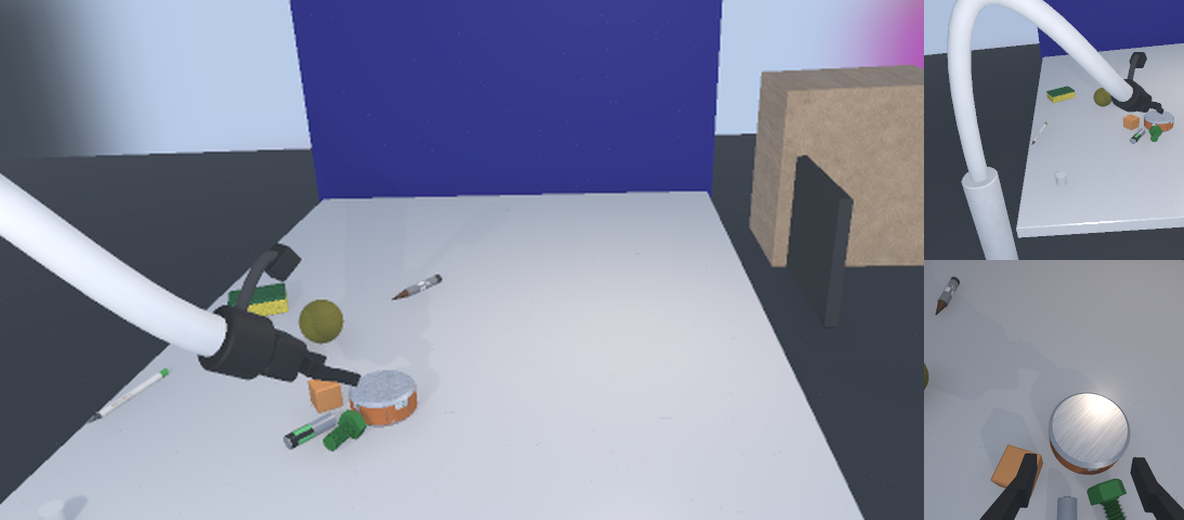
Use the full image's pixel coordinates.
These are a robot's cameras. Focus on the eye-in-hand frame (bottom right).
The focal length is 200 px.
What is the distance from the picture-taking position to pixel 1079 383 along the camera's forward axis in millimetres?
270

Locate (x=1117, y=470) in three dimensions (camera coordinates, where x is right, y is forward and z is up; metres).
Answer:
(0.069, 0.202, -0.087)

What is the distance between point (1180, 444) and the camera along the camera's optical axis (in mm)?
216

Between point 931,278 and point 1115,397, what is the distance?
44.3 centimetres

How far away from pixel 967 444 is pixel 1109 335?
0.871 feet

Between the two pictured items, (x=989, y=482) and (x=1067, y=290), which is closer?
(x=989, y=482)

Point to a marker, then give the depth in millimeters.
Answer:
(947, 294), 373 millimeters

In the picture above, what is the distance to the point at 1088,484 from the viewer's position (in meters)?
0.20

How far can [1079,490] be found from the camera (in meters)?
0.19

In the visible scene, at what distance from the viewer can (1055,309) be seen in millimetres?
371

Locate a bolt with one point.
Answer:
[1113, 510]

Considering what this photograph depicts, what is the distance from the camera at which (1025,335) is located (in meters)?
0.33

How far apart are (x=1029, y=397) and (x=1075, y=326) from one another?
0.16 meters

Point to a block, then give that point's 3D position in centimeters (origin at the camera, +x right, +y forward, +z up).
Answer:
[1012, 466], at (-3.6, 17.7, -6.8)

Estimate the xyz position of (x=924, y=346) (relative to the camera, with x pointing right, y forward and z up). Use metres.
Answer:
(-0.193, 0.316, 0.065)

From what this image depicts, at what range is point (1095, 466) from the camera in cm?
17.5

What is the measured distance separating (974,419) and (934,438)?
4.5 centimetres

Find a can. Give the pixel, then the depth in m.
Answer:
(1088, 433), 0.191 m

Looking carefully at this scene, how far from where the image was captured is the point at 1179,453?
0.21m
